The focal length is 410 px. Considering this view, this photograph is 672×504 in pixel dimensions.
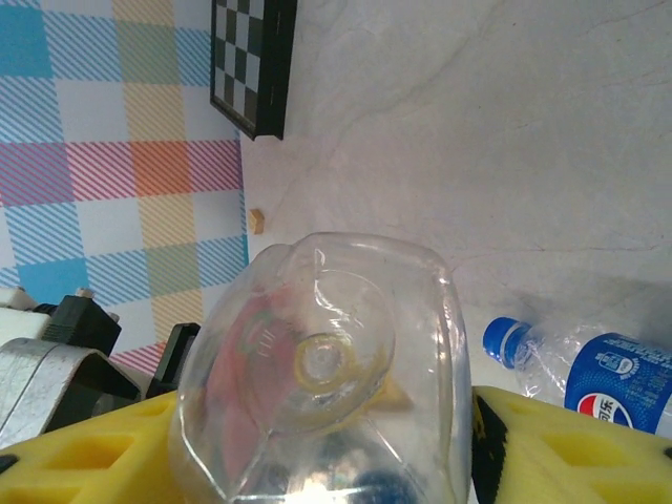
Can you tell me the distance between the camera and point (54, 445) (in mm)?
66

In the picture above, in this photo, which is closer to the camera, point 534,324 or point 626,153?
point 626,153

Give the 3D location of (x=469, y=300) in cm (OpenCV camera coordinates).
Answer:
(10.8, 3.7, 32.1)

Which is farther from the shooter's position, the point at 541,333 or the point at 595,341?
the point at 541,333

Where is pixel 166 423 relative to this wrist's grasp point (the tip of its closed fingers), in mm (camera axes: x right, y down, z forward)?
(-31, -5, -20)

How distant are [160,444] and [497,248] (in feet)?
0.889

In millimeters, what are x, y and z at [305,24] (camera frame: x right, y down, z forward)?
(-29, -256, 459)

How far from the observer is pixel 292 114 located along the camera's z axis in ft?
1.693

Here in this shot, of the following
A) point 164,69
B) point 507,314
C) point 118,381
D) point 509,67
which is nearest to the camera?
point 118,381

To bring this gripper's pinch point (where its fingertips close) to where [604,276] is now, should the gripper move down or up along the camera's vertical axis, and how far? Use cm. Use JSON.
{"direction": "up", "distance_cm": 2.2}

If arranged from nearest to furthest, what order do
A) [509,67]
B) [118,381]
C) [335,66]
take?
[118,381] → [509,67] → [335,66]

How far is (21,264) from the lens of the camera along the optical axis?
59.9 cm

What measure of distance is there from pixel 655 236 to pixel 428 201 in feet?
0.529

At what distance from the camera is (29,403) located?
0.331ft

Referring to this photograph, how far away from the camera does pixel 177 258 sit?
72.1 cm

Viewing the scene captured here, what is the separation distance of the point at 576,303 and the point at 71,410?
0.858ft

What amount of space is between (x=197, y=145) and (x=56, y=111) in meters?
0.204

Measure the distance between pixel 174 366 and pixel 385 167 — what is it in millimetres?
272

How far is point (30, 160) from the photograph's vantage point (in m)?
0.582

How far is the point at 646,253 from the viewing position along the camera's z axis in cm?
21.5

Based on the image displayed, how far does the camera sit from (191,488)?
69 millimetres

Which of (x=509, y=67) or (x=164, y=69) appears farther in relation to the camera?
(x=164, y=69)

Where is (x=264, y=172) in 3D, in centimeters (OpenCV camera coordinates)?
(-10.0, -12.1, 61.7)

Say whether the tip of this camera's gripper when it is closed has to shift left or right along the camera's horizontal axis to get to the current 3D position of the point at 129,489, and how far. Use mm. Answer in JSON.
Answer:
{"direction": "left", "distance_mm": 30}

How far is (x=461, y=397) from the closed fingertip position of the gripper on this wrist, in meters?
0.030

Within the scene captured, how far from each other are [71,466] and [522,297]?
0.276m

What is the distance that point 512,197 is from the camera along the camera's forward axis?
276 millimetres
